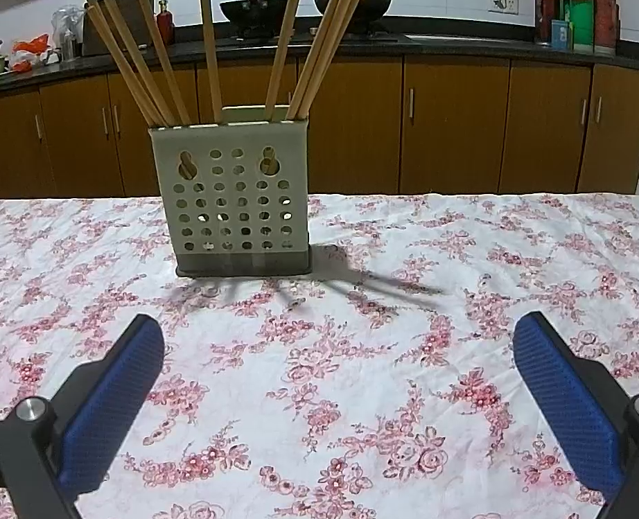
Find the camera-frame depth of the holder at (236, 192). 35.6 centimetres
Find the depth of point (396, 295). 37.0 centimetres
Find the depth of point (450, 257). 42.0 centimetres
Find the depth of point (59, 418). 7.0 centimetres
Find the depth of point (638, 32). 136.2 centimetres
